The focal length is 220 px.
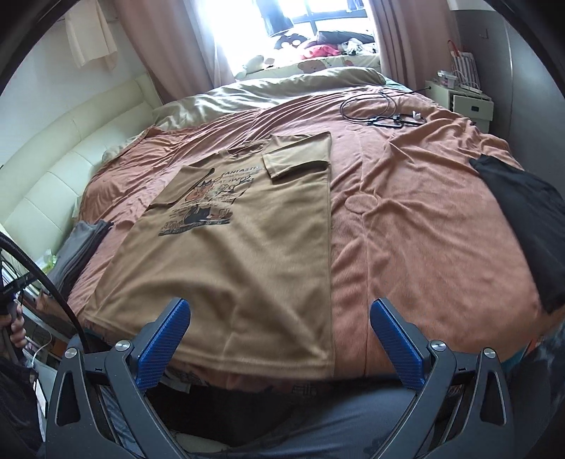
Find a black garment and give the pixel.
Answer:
(522,226)

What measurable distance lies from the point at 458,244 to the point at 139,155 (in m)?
1.309

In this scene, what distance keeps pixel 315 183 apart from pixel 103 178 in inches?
40.87

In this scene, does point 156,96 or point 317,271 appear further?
point 156,96

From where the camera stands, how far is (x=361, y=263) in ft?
0.848

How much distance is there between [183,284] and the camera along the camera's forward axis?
0.307m

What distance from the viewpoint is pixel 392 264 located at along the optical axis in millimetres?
245

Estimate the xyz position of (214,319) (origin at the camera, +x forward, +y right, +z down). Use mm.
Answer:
(260, -86, 105)

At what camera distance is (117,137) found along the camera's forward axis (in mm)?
1144

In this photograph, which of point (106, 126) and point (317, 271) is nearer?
point (317, 271)

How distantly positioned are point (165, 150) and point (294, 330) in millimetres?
1129

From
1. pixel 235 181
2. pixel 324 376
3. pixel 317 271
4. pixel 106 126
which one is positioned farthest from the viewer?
pixel 106 126

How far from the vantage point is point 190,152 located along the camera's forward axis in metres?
0.866

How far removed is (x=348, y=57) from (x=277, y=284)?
76.15 inches

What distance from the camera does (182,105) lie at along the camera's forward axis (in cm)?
123.3

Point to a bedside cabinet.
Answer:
(465, 99)

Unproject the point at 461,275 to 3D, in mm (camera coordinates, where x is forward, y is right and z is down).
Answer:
(201, 220, 48)

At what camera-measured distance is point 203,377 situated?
0.223 meters

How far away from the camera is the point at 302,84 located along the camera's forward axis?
3.600 feet
